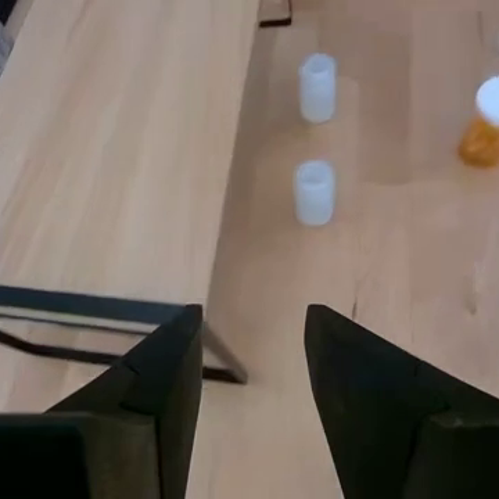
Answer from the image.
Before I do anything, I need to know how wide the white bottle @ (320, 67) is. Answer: 3.1 cm
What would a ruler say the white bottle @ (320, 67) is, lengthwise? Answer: 6.4 cm
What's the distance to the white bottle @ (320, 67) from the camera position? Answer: 39.6 cm
